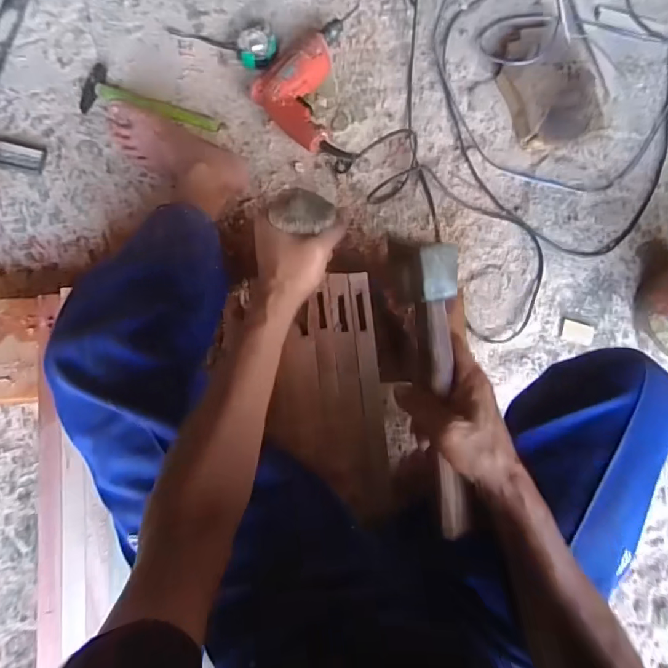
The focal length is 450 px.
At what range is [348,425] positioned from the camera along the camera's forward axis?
2.025 feet

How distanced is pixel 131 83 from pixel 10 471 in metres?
0.69

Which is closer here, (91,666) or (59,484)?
(91,666)

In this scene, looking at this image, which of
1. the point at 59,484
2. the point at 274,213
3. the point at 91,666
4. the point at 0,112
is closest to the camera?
the point at 91,666

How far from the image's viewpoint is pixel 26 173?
0.76 m

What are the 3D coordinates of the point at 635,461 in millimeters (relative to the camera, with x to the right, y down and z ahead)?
(290, 122, 434)

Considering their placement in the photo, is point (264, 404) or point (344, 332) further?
point (344, 332)

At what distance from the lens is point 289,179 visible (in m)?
0.81

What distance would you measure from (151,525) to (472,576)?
32.9cm

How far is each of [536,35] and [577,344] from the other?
1.948 feet

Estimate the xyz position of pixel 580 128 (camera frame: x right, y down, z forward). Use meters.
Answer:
(0.472, -0.392, 0.864)

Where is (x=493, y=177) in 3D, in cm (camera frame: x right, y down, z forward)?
(30.1, -29.7, 85.6)

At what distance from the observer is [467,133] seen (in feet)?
2.83

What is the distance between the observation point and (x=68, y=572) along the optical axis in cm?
54.9

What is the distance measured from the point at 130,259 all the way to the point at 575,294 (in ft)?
2.43

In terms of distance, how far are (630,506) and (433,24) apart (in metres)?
0.90

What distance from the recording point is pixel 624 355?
0.46m

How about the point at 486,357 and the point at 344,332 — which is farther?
the point at 486,357

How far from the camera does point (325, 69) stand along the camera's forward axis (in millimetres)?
812

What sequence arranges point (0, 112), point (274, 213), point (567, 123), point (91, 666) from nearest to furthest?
point (91, 666), point (274, 213), point (0, 112), point (567, 123)

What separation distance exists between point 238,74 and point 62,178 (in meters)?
0.36

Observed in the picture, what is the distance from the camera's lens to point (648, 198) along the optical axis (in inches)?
34.03

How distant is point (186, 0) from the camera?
84.3 centimetres
